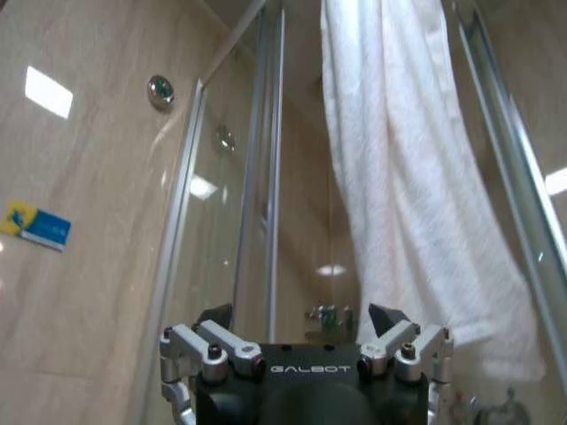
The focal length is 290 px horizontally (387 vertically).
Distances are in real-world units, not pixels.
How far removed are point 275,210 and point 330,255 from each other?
933 millimetres

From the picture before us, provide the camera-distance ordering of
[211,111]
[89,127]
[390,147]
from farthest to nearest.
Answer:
[211,111] → [89,127] → [390,147]

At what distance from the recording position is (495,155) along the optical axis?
666mm

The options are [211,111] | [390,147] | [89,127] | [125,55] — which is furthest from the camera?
[211,111]

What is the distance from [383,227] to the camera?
0.356 m

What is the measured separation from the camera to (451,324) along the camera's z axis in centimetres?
30.7

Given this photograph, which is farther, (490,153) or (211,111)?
(211,111)

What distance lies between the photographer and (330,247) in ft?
4.901

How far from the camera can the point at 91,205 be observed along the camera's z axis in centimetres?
78.0

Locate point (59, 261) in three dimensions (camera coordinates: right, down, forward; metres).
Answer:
(-0.549, 0.084, 0.699)

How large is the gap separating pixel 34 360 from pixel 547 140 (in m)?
1.544

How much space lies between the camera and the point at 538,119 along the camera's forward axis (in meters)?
1.024

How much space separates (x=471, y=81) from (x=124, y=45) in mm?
1067

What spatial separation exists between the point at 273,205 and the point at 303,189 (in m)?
0.902

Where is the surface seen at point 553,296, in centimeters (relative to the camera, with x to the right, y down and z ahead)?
(48.1, 10.9, 51.7)

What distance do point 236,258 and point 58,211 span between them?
19.29 inches

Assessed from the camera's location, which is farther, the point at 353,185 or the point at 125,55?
the point at 125,55

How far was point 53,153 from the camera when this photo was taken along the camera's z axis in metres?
0.748

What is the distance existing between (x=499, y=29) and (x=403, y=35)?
3.361 feet

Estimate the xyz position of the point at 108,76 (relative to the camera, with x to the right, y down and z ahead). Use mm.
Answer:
(-558, -329, 907)

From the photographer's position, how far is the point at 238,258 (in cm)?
58.8

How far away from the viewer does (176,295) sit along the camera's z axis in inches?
31.60

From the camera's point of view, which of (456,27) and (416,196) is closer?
(416,196)
